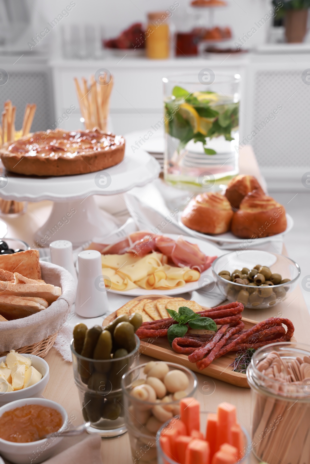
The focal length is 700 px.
Q1. Tell me the actual length of the plate of bread rolls at pixel 236,214.
A1. 0.7 feet

Q2. What's the z-distance of the plate of cheese and ham at pixel 156,264 from the camera?
A2. 4.1 feet

Q3. Is the plate of cheese and ham at pixel 156,264 or the glass bowl of green olive at pixel 255,278 the larger object?
A3. the plate of cheese and ham

Q4. Quick question, how long is the white serving plate at pixel 231,236?
A4. 0.7 feet

